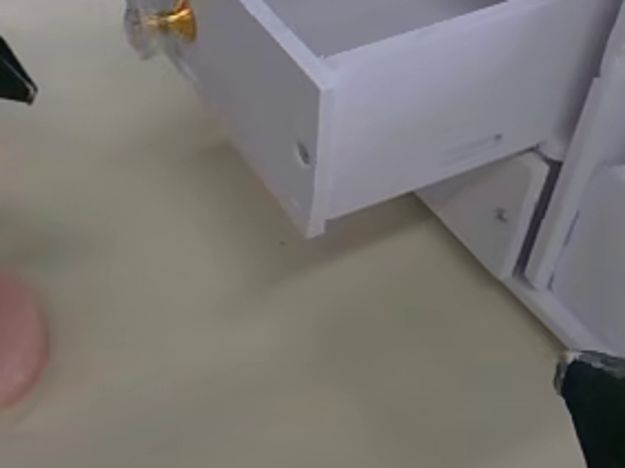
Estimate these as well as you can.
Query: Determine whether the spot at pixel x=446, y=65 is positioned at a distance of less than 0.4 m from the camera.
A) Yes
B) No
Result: A
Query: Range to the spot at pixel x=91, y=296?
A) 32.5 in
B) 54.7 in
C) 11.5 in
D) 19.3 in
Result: C
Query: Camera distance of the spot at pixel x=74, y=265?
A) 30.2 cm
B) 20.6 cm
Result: A
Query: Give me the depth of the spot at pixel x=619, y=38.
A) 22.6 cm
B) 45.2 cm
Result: A
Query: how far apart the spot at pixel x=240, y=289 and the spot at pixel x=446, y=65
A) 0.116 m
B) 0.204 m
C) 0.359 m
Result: A
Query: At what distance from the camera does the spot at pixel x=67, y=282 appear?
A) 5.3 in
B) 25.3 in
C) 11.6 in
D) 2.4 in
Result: C
